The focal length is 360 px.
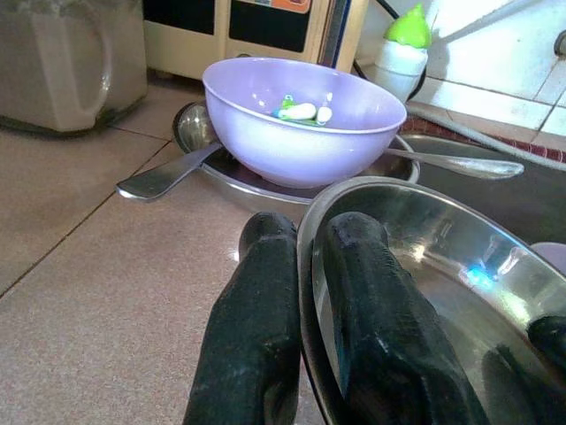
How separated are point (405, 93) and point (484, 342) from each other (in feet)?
0.96

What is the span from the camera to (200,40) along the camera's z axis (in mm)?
319

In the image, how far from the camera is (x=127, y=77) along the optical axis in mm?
274

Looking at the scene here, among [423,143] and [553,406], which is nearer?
[553,406]

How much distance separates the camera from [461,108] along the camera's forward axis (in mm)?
471

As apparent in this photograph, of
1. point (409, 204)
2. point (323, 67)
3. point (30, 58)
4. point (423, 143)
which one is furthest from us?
point (423, 143)

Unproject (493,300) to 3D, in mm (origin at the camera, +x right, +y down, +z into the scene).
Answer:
(99, 41, 169)

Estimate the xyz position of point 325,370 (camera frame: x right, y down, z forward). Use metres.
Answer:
(0.007, 0.030, 0.068)

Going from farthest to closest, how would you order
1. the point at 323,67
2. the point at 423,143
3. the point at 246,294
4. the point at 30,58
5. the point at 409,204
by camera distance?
the point at 423,143 → the point at 323,67 → the point at 30,58 → the point at 409,204 → the point at 246,294

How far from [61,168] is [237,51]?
180 millimetres

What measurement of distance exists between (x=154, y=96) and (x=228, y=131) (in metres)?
0.16

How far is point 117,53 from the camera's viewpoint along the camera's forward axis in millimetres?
254

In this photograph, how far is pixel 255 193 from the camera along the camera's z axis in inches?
7.61

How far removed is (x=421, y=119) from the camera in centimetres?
41.9

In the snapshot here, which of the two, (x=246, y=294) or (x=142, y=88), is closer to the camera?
(x=246, y=294)

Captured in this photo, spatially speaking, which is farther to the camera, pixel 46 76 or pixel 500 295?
pixel 46 76

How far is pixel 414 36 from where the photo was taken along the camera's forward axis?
0.34 metres

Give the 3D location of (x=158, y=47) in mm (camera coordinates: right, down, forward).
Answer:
(-119, -157, 328)

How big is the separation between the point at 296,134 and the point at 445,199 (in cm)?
8.4

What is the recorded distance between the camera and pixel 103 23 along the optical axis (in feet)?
0.77

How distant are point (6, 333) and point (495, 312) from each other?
211mm

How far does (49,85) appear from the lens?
225 mm

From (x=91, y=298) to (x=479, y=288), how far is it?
0.602ft
